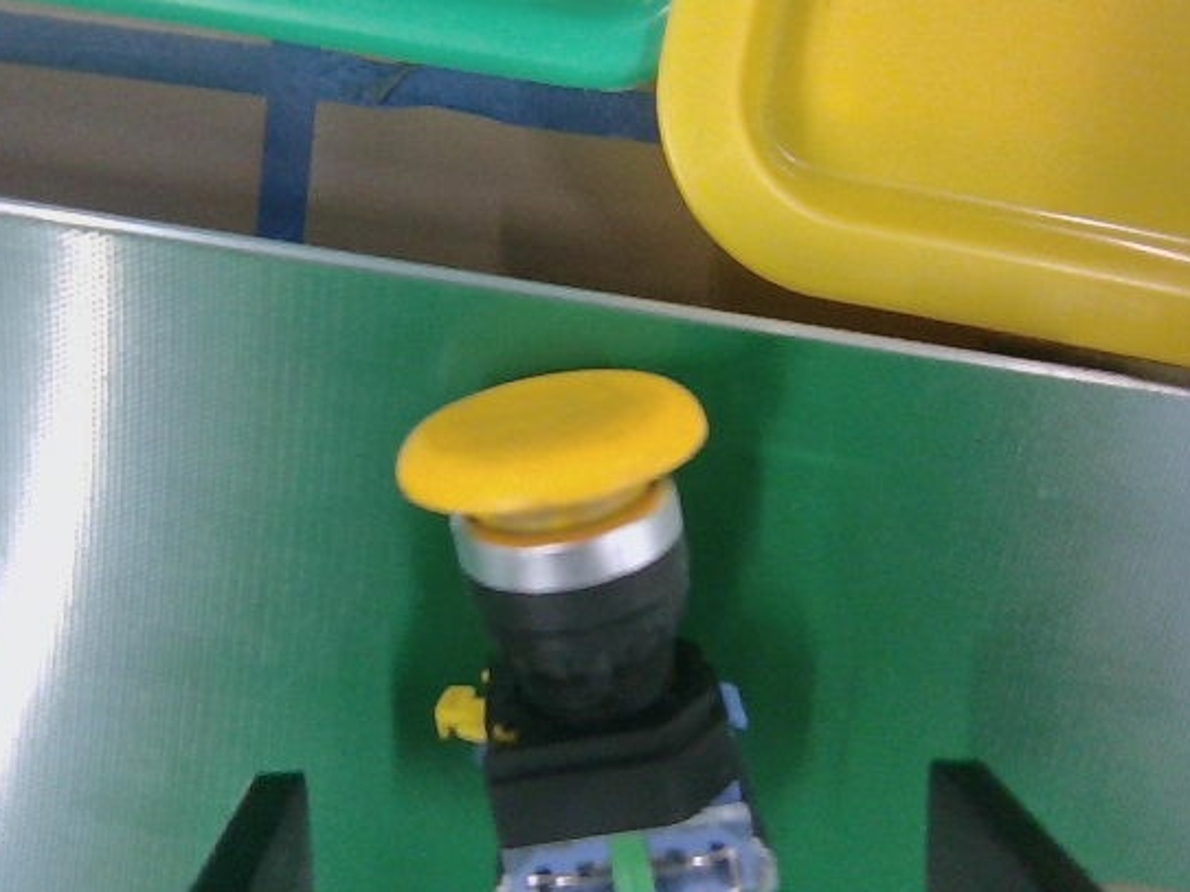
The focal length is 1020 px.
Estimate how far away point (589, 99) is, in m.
0.207
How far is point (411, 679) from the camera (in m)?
0.155
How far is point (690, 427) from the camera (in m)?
0.135
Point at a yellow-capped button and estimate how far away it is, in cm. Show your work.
Position in the image: (554, 449)
Opposite edges: (401, 485), (703, 415)
Span in pixels = sqrt((703 - 401)**2 + (485 - 415)**2) = 310 px
Actual span ~ 4.1 cm
Distance from the camera = focal length * actual span / span in pixels = 1020 * 4.1 / 310 = 13.5 cm
